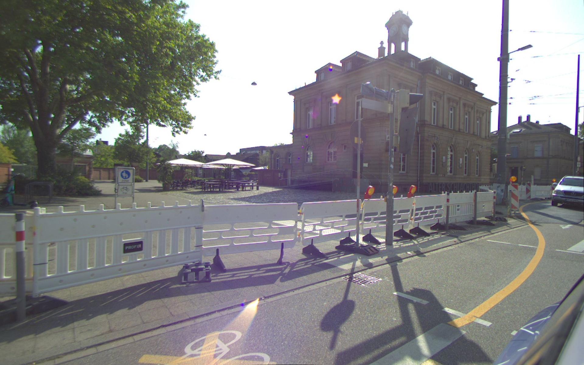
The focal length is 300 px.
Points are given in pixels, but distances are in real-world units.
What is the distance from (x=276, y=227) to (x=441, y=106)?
25360mm

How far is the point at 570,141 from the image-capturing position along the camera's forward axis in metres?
54.8

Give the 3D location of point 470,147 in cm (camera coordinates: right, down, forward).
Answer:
(1919, -323, 3185)

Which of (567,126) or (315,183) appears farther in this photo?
(567,126)

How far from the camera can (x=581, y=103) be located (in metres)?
29.4

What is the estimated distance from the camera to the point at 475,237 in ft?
26.2

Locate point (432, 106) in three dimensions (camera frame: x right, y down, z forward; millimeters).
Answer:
(13072, -6312, 27348)

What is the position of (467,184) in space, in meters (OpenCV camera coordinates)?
(18.18, 0.49, 30.63)

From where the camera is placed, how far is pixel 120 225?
4.11 meters

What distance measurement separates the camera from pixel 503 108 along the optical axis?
17842mm

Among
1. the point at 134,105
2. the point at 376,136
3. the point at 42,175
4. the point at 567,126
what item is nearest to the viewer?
the point at 134,105

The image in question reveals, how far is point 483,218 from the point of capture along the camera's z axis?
1147cm

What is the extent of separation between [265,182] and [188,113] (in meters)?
14.8

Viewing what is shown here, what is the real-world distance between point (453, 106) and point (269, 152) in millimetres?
26370

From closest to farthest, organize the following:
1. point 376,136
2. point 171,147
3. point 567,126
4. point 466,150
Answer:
point 376,136 < point 466,150 < point 567,126 < point 171,147

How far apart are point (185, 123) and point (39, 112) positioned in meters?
11.1

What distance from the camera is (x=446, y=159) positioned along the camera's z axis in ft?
93.8

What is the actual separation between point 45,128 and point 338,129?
2213 cm

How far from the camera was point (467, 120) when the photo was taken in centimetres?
3174

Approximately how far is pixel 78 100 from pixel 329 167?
67.3 feet

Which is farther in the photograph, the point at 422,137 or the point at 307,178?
the point at 307,178

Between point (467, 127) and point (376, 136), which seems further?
point (467, 127)

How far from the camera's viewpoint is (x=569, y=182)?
1716cm
